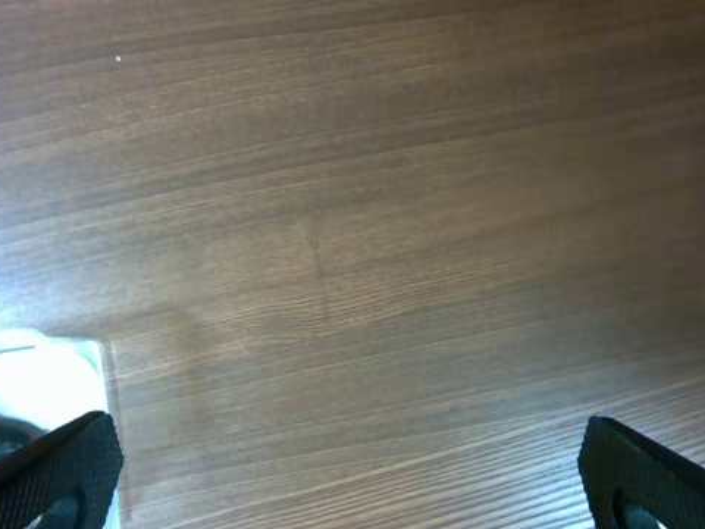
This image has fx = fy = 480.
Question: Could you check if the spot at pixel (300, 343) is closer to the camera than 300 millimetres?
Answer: No.

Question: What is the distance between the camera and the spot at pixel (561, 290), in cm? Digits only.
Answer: 42.2

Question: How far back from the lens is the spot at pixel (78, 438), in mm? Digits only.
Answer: 81

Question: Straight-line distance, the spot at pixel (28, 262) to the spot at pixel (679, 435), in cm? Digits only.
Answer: 58.0

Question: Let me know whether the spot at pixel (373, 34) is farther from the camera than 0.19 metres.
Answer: Yes.

